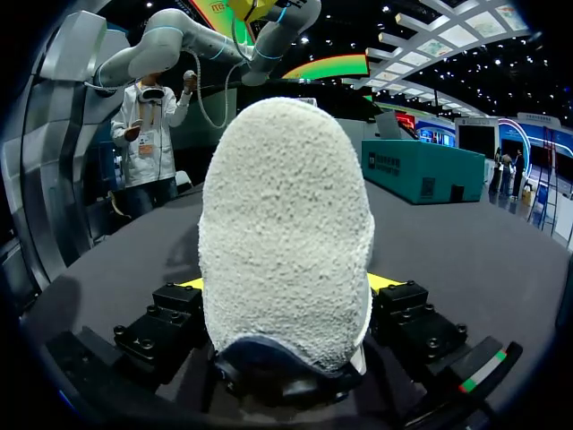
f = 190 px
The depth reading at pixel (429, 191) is 13.5 inches.
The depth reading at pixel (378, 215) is 12.2 inches.
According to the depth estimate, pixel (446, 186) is 13.3 inches from the camera.
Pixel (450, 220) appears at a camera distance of 10.3 inches.
